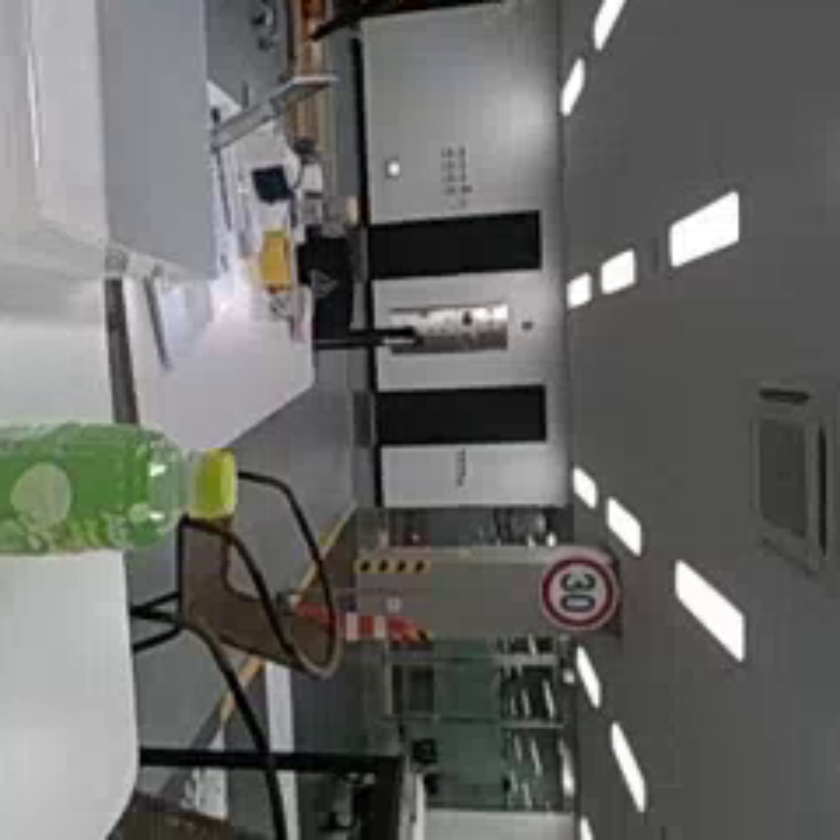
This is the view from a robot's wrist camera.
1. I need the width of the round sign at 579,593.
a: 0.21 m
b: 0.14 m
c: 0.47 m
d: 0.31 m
c
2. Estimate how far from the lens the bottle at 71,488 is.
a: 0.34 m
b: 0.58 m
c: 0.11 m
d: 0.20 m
a
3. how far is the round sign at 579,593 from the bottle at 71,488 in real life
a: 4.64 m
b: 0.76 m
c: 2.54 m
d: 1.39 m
a
